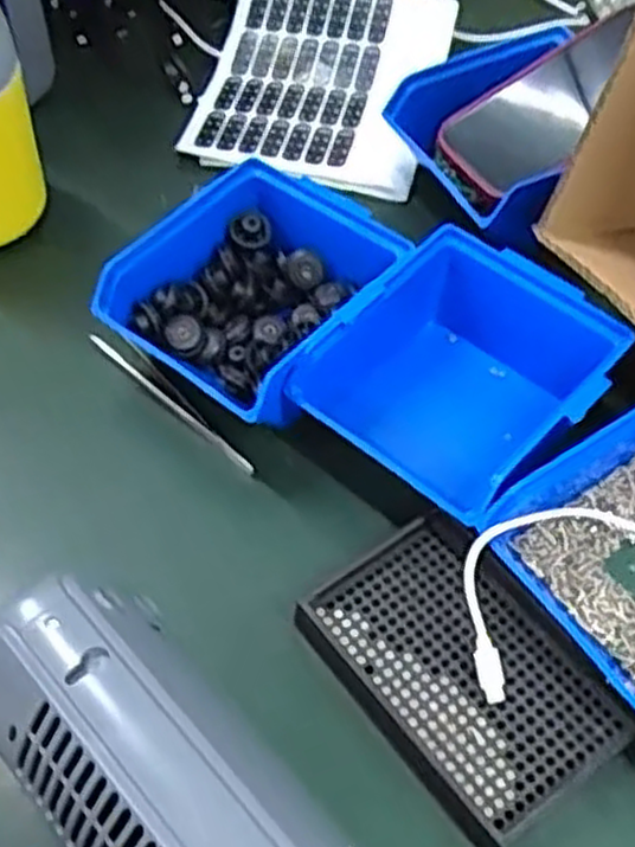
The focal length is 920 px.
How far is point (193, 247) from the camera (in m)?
0.471
